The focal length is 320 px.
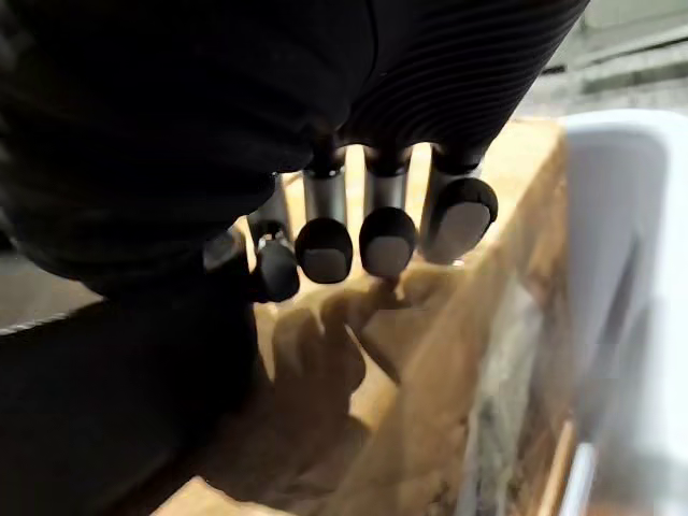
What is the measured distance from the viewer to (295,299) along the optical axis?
10.3cm

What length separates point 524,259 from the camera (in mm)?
128

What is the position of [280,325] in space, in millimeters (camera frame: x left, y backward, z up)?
(16, -91, -15)

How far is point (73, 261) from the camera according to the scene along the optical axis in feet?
0.315

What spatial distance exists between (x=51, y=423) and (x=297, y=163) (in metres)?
0.078

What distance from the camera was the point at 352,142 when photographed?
0.091 m

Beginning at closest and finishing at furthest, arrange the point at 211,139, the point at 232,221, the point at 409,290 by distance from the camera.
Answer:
the point at 211,139 → the point at 232,221 → the point at 409,290

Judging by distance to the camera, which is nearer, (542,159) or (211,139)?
(211,139)

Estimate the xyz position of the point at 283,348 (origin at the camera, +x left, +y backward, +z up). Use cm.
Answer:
(1.4, -8.7, -2.1)

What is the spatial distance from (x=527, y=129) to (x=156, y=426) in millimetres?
178

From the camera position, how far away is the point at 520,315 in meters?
0.136

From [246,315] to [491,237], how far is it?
0.297 feet

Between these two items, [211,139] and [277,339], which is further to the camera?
[277,339]

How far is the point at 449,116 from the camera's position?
7.9cm

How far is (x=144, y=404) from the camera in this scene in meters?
0.067

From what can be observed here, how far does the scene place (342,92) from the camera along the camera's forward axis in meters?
0.064

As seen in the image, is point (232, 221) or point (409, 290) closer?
point (232, 221)

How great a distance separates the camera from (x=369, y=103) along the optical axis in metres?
0.074

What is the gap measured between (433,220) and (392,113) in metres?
0.045

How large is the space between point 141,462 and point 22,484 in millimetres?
29

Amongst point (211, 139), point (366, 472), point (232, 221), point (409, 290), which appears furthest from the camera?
point (366, 472)

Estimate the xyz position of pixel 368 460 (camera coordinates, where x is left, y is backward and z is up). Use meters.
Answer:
(-0.013, -0.141, -0.082)

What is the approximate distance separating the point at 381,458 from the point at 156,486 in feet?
0.295
